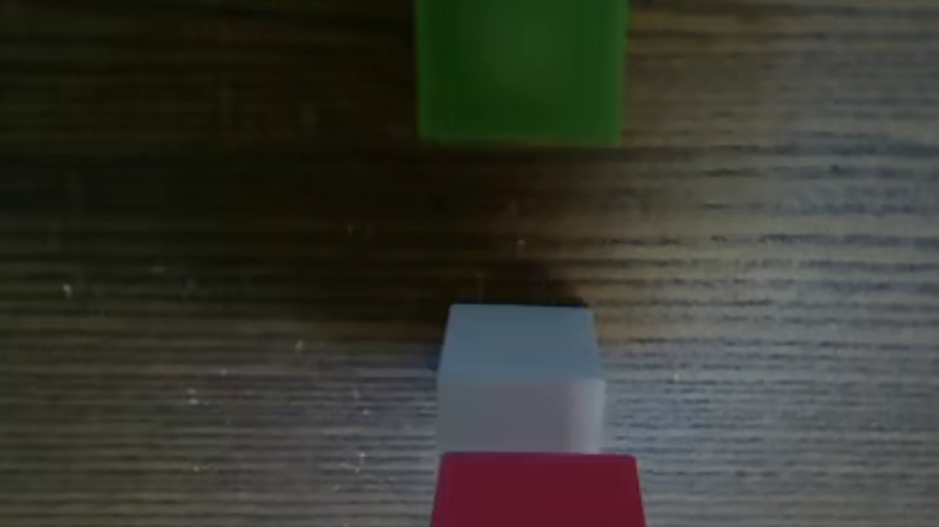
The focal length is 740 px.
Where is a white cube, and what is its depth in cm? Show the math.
Location: (521, 371)
Endpoints: (439, 377), (603, 380)
Size in pixels = √((603 - 439)² + (380 - 377)²) = 164 px
Real size ≈ 2.5 cm
Depth = focal length × real size / size in pixels = 740 × 2.5 / 164 = 11.3 cm
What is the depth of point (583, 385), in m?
0.11
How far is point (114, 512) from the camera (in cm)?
15.3
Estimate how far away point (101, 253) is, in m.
0.13
